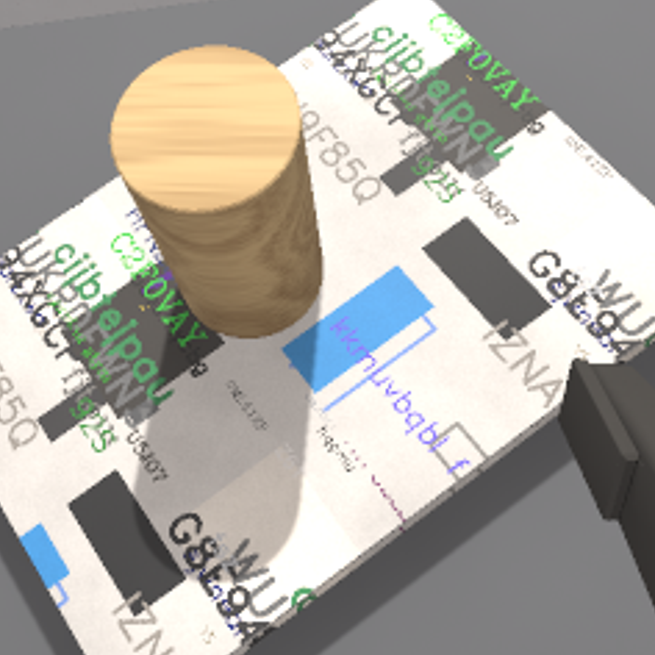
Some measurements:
Can you tell if the spot at pixel (x=462, y=165) is more than 20 cm away from the camera?
(1) No
(2) Yes

(2) Yes

Work out how far the cylinder at (x=223, y=187) is from the camera's viewpoint.
(1) 14.1 cm
(2) 20.8 cm

(2) 20.8 cm

I need the actual distance from the book at (x=328, y=412) to the cylinder at (x=223, y=187), not the on-screen one.
(1) 5.5 cm
(2) 9.0 cm

(2) 9.0 cm

I want to know how far the book at (x=328, y=412) is from the camera.
(1) 15.8 cm
(2) 27.8 cm
(3) 9.0 cm

(2) 27.8 cm

Please determine how far apart the spot at pixel (x=251, y=542) and the spot at pixel (x=392, y=298) are.
(1) 15.5 cm
(2) 7.9 cm

(2) 7.9 cm

